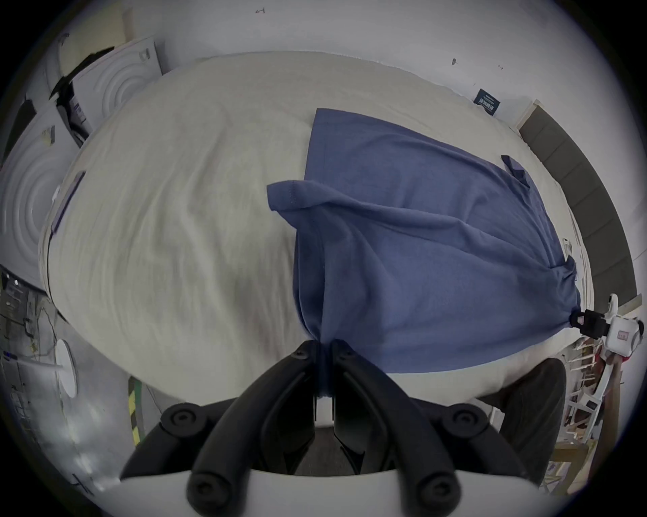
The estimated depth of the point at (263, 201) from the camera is 16.9 centimetres.
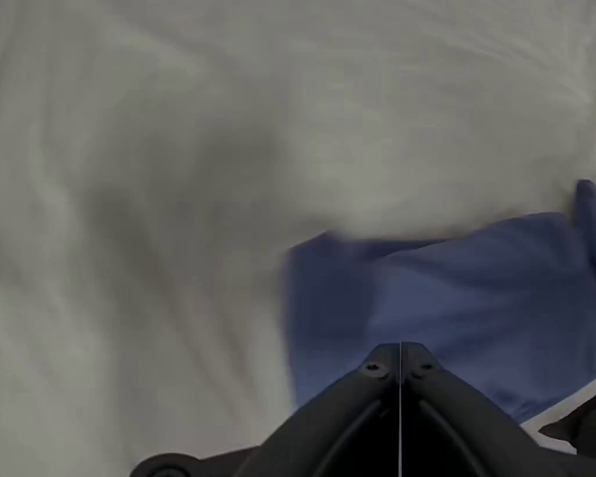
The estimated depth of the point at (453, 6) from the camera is 24.7 centimetres.
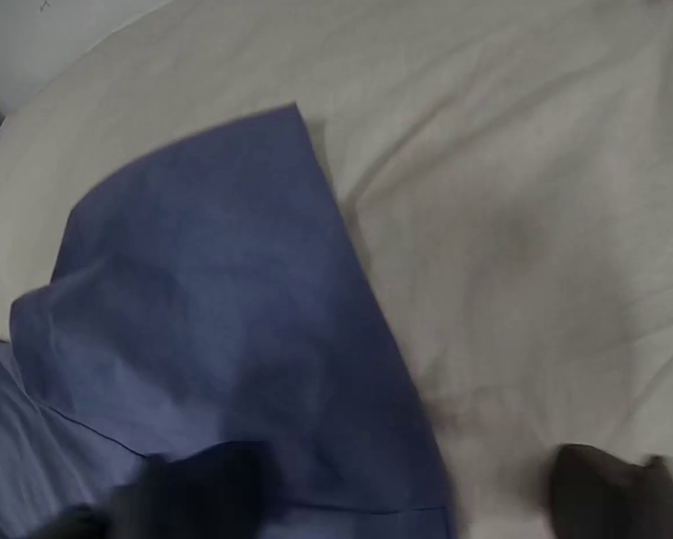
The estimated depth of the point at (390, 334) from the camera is 11.3 centimetres.
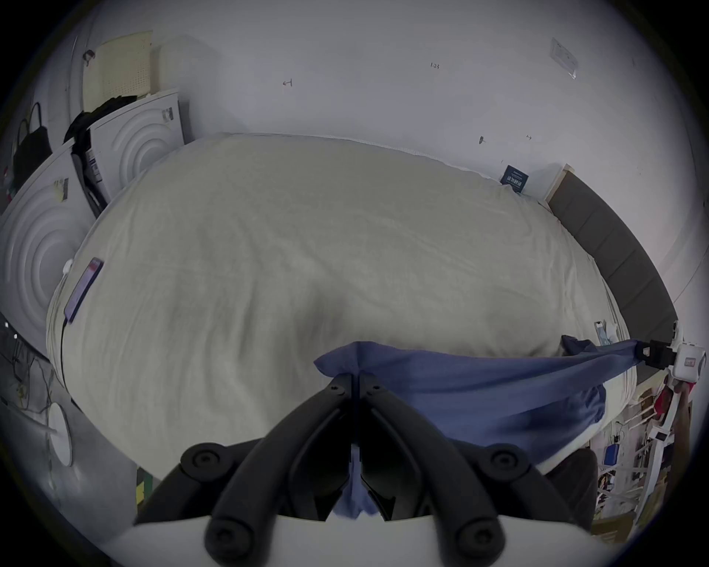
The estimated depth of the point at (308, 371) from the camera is 22.1 centimetres.
